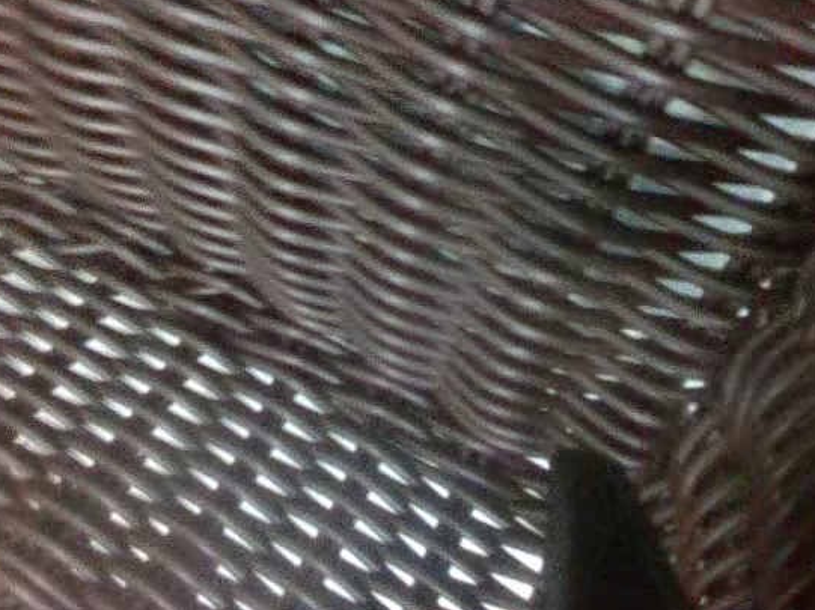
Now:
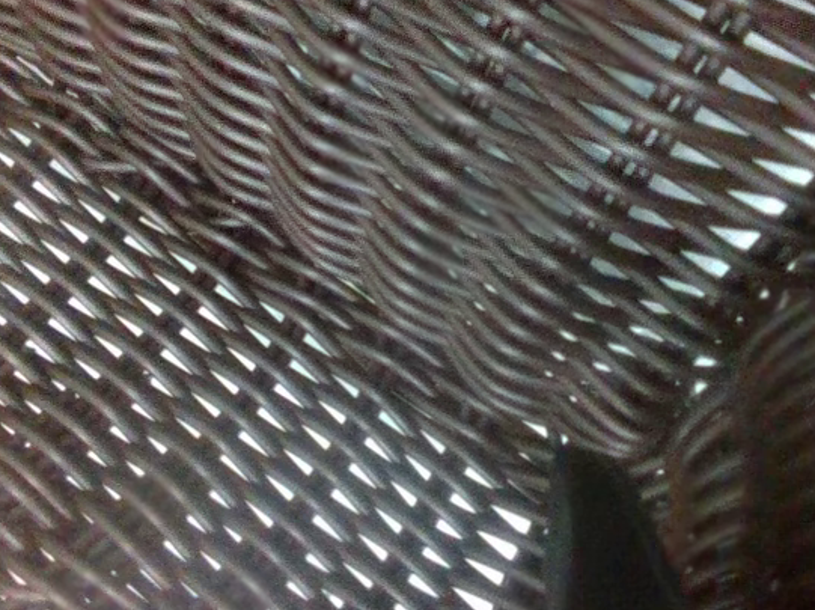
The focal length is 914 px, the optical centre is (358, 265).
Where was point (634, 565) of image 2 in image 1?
on the gripper
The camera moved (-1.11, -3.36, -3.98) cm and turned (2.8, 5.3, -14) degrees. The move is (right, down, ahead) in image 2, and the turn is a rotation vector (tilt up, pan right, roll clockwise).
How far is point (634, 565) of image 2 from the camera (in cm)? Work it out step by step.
Same point in image 1: it moves with the camera, so can't triangulate
Estimated depth ≈ 9.3 cm
